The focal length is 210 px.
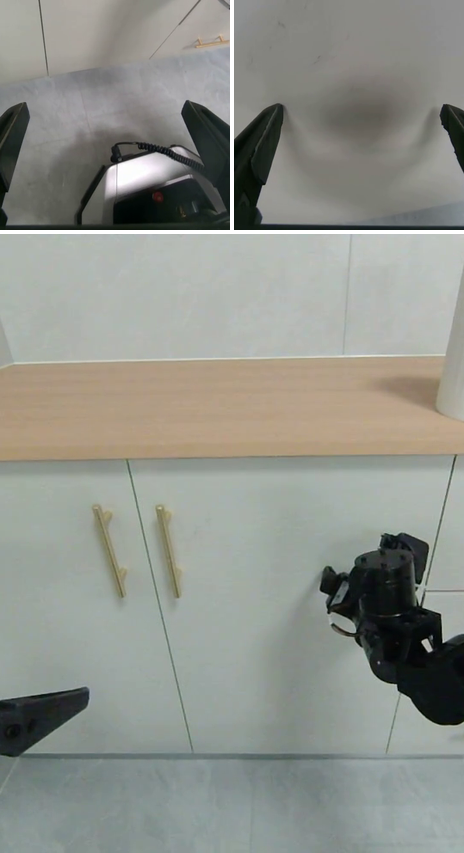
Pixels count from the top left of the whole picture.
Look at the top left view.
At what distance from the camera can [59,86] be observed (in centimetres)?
80.0

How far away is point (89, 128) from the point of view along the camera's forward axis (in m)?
0.796

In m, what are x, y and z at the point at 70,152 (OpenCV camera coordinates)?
(-0.168, 0.137, 0.753)

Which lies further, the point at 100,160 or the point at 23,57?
the point at 100,160

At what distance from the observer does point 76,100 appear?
808 mm

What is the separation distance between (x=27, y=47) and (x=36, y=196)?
1.606 feet

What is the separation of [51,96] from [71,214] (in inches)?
17.11

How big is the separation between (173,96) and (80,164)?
0.491m

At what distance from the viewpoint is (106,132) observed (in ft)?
2.659

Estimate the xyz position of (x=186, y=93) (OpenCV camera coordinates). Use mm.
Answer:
(308, -93, 949)

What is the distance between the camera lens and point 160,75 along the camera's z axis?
0.936m

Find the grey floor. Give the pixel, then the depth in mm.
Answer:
(98,101), 833 mm

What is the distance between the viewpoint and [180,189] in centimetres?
59.8

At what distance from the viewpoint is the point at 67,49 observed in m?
0.559

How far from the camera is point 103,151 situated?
788 mm

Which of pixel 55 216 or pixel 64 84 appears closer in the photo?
pixel 55 216

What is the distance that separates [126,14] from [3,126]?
0.460m

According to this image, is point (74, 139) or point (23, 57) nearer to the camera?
point (23, 57)
